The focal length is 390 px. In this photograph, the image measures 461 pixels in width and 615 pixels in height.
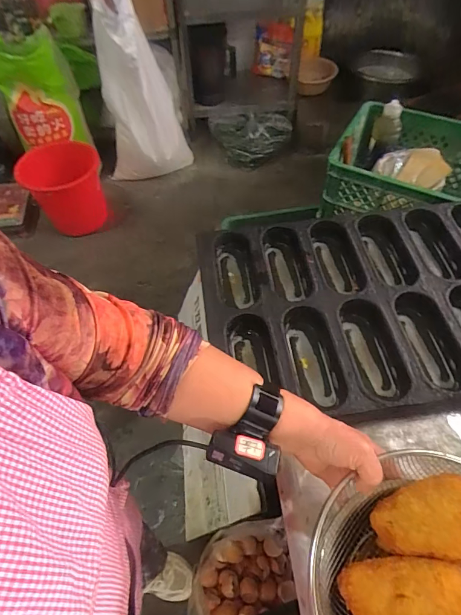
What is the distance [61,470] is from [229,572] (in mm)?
762

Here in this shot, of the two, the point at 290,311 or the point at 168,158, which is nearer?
the point at 290,311

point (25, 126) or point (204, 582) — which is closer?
point (204, 582)

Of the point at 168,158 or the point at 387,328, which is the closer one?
the point at 387,328

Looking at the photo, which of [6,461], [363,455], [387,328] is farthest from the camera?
[387,328]

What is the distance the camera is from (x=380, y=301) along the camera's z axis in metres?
0.667

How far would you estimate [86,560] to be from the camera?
10.02 inches

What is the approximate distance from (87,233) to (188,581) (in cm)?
155.7

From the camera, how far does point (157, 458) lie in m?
1.244

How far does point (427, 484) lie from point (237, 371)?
24.9 centimetres

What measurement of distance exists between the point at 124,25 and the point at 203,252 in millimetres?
1117

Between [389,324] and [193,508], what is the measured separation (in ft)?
2.726

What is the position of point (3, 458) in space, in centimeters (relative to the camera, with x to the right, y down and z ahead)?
(-13.2, 8.8, 22.7)

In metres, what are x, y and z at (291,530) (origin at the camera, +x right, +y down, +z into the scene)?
(0.082, 0.297, 0.510)

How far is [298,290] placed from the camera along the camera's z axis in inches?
28.69

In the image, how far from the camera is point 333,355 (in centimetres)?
65.6

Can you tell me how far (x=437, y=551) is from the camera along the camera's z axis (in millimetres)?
362

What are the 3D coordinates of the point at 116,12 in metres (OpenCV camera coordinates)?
(-0.388, -1.008, 1.373)

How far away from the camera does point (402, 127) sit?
105.3 centimetres

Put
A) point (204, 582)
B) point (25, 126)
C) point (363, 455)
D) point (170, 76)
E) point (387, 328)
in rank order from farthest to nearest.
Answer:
point (170, 76) > point (25, 126) > point (204, 582) > point (387, 328) > point (363, 455)

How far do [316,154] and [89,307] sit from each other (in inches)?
77.80

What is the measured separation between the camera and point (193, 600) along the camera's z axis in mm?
796

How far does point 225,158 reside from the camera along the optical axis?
2.051 m
